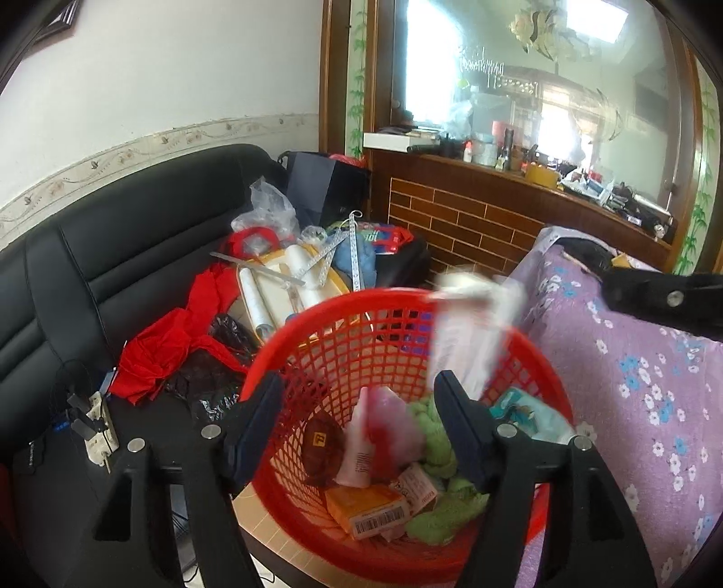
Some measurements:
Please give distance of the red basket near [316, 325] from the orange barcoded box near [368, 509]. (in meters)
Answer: I get 0.140 m.
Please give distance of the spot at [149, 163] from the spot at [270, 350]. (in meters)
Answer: I get 1.047 m.
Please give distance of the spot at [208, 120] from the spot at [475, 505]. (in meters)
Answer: I get 1.305 m.
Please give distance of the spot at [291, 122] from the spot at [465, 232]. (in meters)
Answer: I get 1.011 m.
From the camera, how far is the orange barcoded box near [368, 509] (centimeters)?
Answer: Close to 15.6 cm.
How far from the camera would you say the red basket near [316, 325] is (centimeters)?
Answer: It's about 19.4 cm away.
